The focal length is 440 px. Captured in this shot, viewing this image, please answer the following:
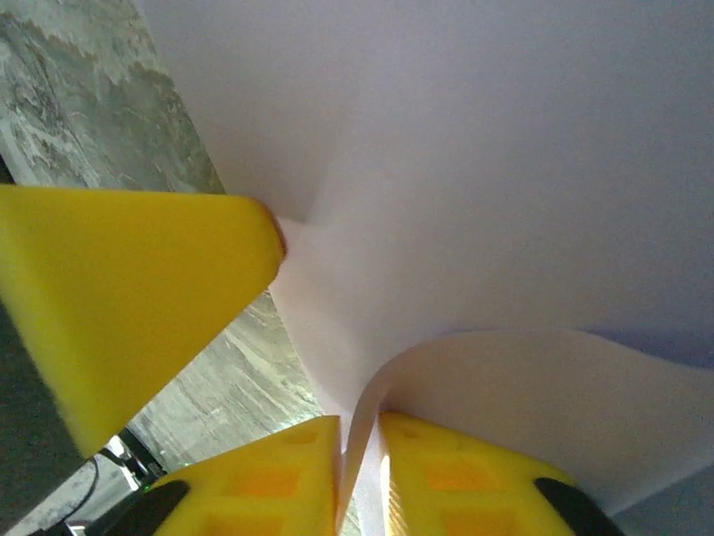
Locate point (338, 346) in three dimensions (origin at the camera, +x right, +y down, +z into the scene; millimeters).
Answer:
(-4, 17, 94)

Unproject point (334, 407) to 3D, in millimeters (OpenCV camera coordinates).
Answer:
(-6, 34, 107)

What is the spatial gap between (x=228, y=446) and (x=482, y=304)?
168mm

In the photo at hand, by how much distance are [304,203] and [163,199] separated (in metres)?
0.025

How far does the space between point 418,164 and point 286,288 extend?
0.049 meters

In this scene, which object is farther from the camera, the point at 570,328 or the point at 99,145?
the point at 99,145

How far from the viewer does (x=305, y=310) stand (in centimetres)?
9.7

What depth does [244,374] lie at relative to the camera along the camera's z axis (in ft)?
0.458

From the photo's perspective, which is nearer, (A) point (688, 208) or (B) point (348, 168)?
(A) point (688, 208)

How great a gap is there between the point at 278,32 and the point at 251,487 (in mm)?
71

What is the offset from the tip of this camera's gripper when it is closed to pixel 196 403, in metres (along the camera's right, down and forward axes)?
(-0.075, 0.026, 0.104)

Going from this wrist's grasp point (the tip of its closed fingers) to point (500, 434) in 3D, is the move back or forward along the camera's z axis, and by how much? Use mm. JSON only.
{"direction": "back", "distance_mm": 22}

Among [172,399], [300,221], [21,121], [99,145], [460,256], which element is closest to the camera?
[460,256]

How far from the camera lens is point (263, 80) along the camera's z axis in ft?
0.239

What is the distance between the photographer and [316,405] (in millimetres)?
114

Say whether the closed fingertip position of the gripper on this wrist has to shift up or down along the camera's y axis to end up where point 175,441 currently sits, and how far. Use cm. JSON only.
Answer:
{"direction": "down", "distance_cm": 7.5}

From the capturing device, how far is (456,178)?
0.056 m

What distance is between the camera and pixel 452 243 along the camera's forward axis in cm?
6.1

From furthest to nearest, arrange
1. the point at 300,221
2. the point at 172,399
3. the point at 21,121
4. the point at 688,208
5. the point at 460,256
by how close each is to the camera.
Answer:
the point at 172,399 → the point at 21,121 → the point at 300,221 → the point at 460,256 → the point at 688,208

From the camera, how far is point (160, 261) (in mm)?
61

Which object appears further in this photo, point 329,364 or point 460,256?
point 329,364

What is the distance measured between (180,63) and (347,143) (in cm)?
4.6

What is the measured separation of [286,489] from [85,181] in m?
0.152

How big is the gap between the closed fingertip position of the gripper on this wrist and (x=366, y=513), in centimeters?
3.3

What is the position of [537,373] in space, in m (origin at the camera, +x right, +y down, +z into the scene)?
(0.025, 0.015, 0.061)

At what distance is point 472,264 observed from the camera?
0.198 ft

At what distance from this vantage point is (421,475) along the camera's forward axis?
65 millimetres
